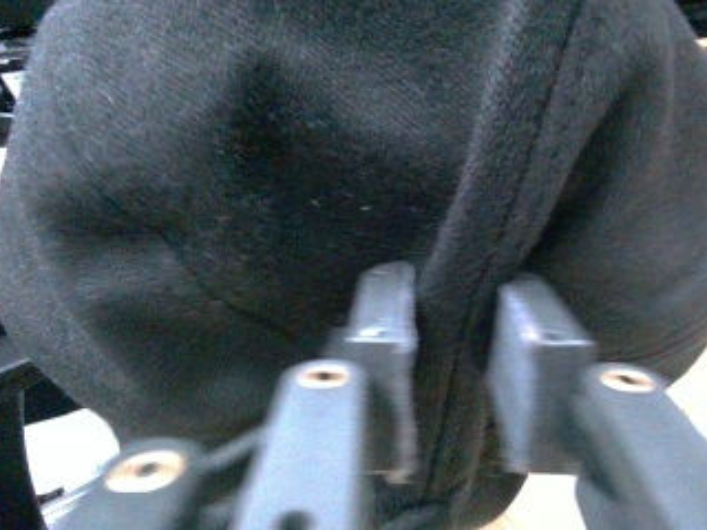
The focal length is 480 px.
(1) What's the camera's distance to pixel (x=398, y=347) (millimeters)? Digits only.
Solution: 73
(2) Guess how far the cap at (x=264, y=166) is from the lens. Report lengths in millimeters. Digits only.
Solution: 108
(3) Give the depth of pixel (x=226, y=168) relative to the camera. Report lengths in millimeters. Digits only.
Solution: 107
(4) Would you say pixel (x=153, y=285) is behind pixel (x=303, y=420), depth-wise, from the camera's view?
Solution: Yes
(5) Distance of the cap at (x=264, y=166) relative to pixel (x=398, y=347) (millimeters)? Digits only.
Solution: 56
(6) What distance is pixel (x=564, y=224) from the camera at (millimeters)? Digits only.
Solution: 105
